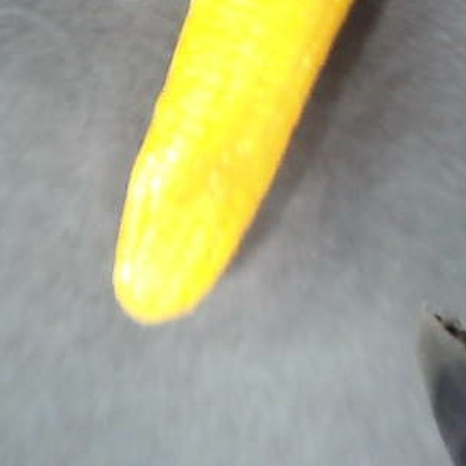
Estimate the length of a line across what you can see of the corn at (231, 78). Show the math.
Real size ≈ 3.6 cm
Endpoints: (172, 59), (303, 102)
Size in the image = √((303 - 172)² + (102 - 59)²) = 138 px
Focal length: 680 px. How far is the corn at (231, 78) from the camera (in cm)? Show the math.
Depth = focal length · real size / size in the image = 680 · 3.6 / 138 = 17.7 cm
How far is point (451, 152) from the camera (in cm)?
19.6
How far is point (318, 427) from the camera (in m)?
0.21
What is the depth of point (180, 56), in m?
0.18
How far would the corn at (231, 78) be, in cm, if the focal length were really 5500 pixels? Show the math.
Depth = focal length · real size / size in the image = 5500 · 3.6 / 138 = 143.5 cm
